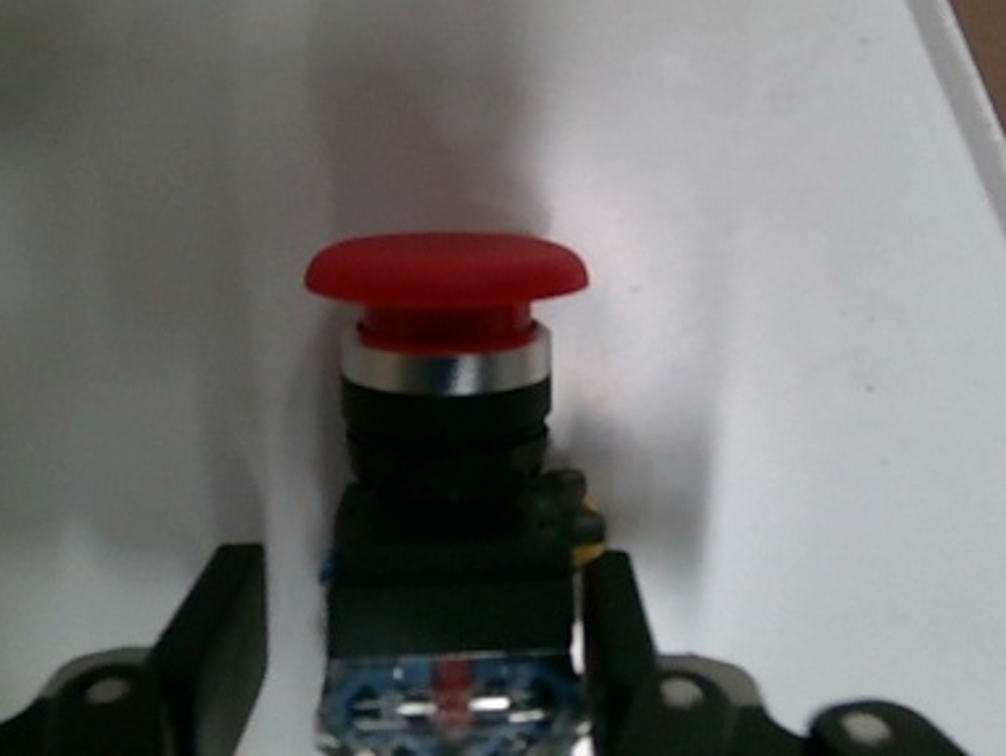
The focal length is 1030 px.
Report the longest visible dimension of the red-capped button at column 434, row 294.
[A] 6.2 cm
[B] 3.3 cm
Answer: B
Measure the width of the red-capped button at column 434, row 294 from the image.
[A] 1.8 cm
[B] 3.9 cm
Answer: A
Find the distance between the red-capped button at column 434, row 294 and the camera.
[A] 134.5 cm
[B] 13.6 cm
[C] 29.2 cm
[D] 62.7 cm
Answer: B
